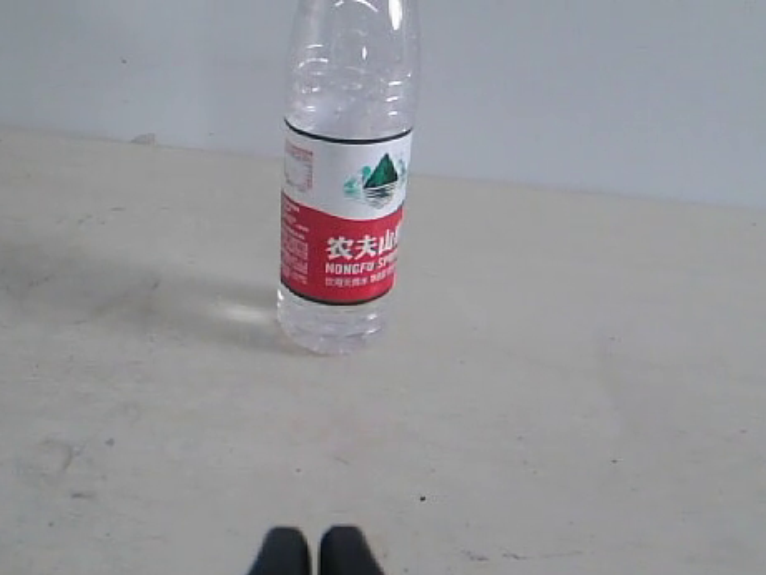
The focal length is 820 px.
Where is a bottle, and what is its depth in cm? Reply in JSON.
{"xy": [354, 49], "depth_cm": 37.2}
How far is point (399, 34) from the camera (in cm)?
37.5
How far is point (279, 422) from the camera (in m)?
0.41
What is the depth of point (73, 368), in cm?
43.4
